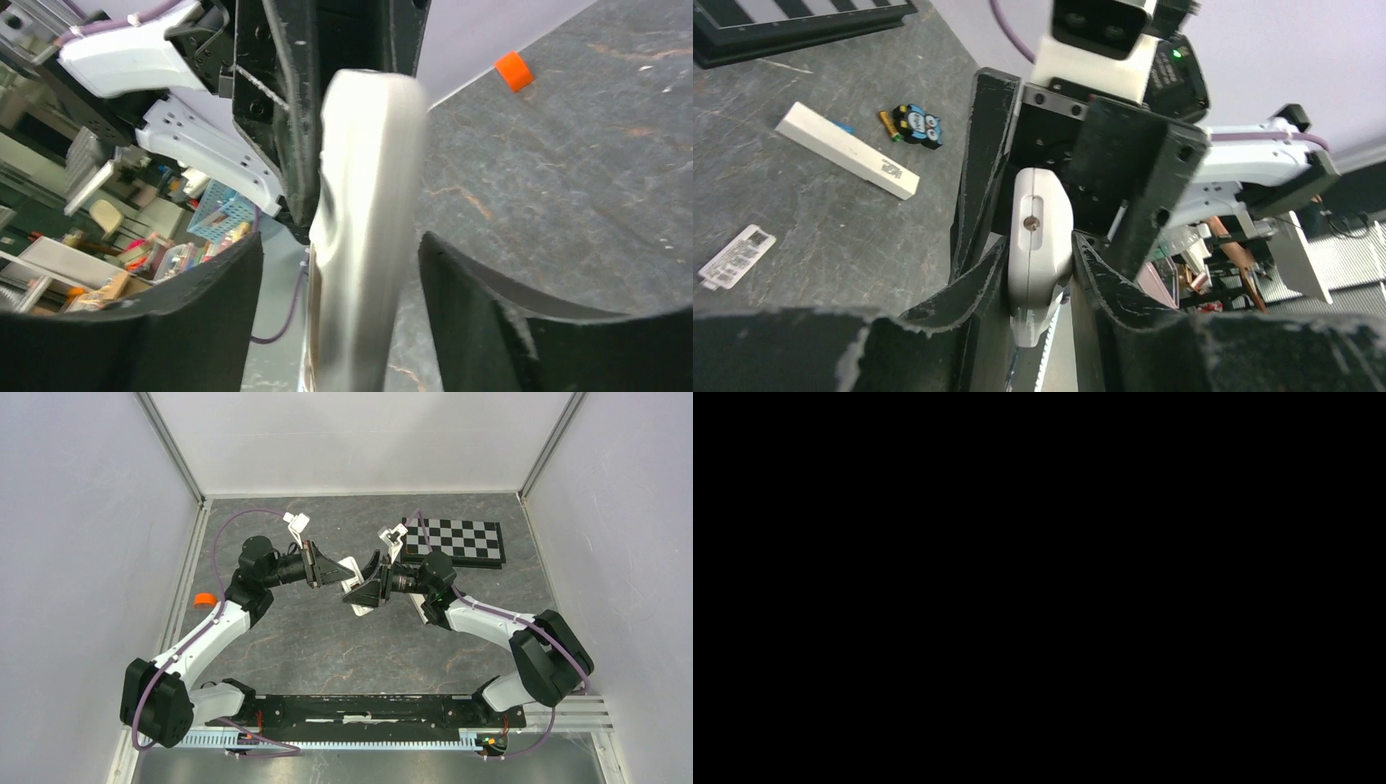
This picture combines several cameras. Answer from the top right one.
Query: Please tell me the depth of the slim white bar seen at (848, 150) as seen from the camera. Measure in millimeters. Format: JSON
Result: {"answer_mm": 381}
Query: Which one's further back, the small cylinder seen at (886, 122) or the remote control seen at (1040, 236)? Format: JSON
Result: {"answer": "small cylinder"}
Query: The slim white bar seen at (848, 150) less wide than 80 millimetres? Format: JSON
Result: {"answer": true}
